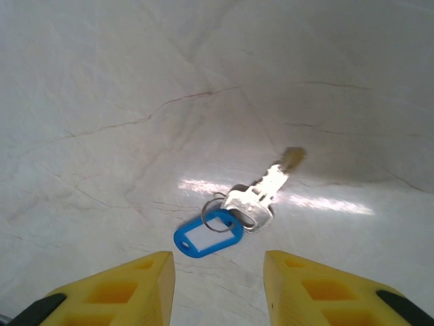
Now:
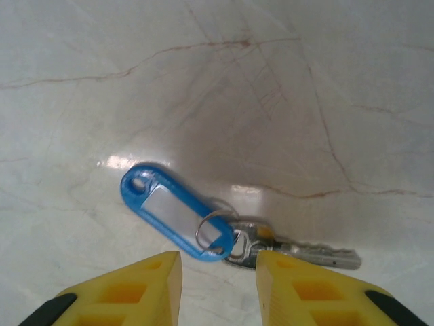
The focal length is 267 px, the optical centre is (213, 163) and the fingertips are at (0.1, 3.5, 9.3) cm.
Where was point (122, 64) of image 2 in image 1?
[145, 113]
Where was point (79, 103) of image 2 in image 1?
[125, 138]
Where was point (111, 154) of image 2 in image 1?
[146, 168]
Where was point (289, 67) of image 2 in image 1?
[238, 104]
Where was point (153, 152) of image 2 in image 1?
[169, 165]
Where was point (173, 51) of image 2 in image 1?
[171, 103]
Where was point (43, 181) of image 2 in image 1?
[110, 189]
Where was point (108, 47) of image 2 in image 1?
[137, 104]
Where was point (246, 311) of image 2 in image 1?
[251, 288]
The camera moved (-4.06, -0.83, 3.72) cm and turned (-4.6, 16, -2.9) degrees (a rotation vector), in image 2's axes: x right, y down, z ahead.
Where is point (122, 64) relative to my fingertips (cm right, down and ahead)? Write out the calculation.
Same point in image 1: (145, 113)
Lens distortion: small
Without the rotation = (145, 113) rotated by (4.6, -16, 2.9) degrees = (58, 77)
Shift in x = 58 - 122 = -64 px
Pixels from centre = 58 - 213 = -155 px
Depth = (focal length * move right - pixels from centre * move ahead) / shift = (267 * (-4.06) - (-155) * 3.72) / (-64) = (-1084.02 - (-576.6)) / (-64) = -507.42 / (-64) = 7.9 cm
Right of the camera = (x - centre x) * depth / focal length = (122 - 213) * 7.9 / 267 = -2.7 cm
Down from the camera = (y - centre y) * depth / focal length = (64 - 163) * 7.9 / 267 = -2.9 cm
Offset = (right, down, depth) - fingertips = (-2.7, -2.9, 7.9) - (0.1, 3.5, 9.3) = (-2.8, -6.4, -1.4) cm
Would closing now pinch that exact spot? no
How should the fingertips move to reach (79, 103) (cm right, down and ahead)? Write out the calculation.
Same point in image 1: (125, 138)
Lens distortion: small
Without the rotation = (125, 138) rotated by (4.6, -16, 2.9) degrees = (32, 103)
Shift in x = 32 - 79 = -47 px
Pixels from centre = 32 - 213 = -181 px
Depth = (focal length * move right - pixels from centre * move ahead) / shift = (267 * (-4.06) - (-181) * 3.72) / (-47) = (-1084.02 - (-673.32)) / (-47) = -410.7 / (-47) = 8.7 cm
Right of the camera = (x - centre x) * depth / focal length = (79 - 213) * 8.7 / 267 = -4.4 cm
Down from the camera = (y - centre y) * depth / focal length = (103 - 163) * 8.7 / 267 = -2.0 cm
Offset = (right, down, depth) - fingertips = (-4.4, -2.0, 8.7) - (0.1, 3.5, 9.3) = (-4.5, -5.5, -0.6) cm
Would closing now pinch that exact spot? no
